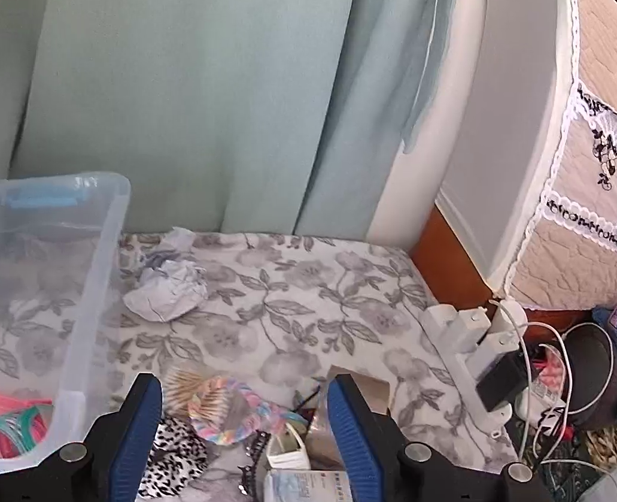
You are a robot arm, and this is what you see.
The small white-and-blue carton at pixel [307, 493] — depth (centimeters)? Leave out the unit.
24.8
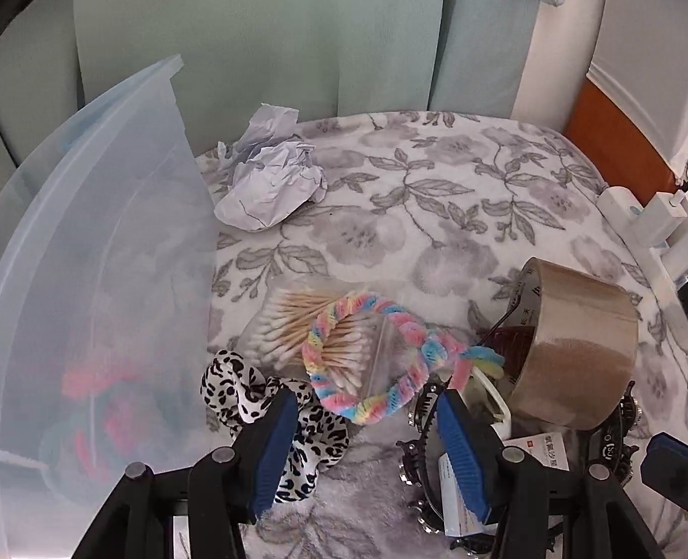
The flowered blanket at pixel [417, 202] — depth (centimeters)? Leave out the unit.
25.8
